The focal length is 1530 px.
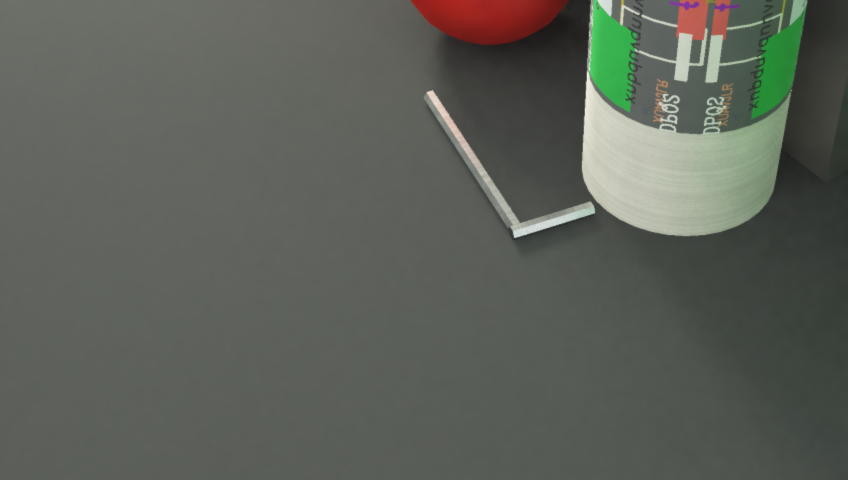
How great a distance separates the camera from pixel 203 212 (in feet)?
1.54

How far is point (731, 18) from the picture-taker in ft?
1.32

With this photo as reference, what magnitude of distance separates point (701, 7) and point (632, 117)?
0.04 m

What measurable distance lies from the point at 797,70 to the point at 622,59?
0.07 metres

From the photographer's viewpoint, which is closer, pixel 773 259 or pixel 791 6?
pixel 791 6

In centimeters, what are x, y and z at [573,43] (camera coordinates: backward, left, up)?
(-52.6, -5.1, 6.8)

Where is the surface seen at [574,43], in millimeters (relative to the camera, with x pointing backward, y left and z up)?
(-526, -52, 68)

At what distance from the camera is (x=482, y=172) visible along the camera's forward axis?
47.4 cm

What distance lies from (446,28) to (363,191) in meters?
0.07

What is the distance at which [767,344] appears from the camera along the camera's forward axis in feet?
1.40

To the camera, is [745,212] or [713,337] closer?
[713,337]

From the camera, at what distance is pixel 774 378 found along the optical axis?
1.368 feet

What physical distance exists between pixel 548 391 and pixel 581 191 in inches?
3.19

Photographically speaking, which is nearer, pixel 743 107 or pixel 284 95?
pixel 743 107

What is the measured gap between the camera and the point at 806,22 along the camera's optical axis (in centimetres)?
44.8

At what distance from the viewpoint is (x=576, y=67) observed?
0.52 m

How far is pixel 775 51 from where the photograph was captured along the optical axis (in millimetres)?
416

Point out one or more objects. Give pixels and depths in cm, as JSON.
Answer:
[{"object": "hex key", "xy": [492, 189], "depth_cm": 46.9}]
